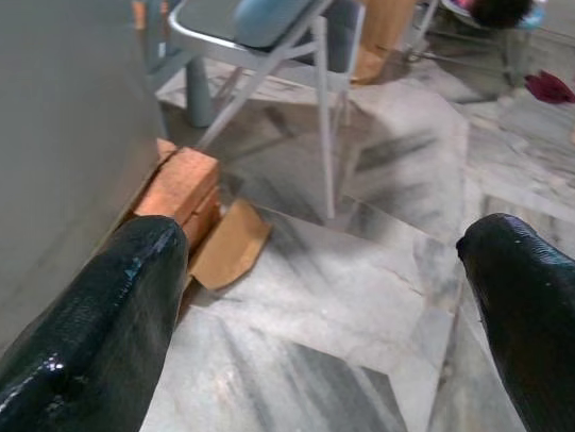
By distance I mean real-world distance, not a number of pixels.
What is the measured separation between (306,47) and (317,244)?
0.47 metres

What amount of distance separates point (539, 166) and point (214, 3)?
1.10 m

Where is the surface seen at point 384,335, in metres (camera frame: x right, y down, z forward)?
(0.209, 0.258, 0.923)

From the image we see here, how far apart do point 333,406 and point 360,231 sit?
1.435ft

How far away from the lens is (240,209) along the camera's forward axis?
100.5 centimetres

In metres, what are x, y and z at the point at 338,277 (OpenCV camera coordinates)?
(0.119, 0.142, 1.001)

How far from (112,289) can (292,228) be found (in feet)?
3.31

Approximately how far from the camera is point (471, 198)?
4.026 ft

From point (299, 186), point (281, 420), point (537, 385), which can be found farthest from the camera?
point (299, 186)

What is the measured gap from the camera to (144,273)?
0.249 ft

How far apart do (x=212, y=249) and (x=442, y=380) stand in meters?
0.55

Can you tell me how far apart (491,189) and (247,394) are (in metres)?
0.91

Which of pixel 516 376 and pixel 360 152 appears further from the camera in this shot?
pixel 360 152

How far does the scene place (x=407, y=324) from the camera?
3.107ft

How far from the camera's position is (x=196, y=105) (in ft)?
4.02

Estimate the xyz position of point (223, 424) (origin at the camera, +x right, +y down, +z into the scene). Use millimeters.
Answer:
(-115, 377, 780)

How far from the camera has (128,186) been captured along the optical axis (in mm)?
763

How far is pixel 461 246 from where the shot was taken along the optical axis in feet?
0.34

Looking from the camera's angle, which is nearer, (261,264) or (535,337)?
(535,337)

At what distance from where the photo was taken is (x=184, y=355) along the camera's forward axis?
0.85m

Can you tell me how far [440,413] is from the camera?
0.84 metres

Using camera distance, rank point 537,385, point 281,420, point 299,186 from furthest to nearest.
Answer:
point 299,186 > point 281,420 > point 537,385

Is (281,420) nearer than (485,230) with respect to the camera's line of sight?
No
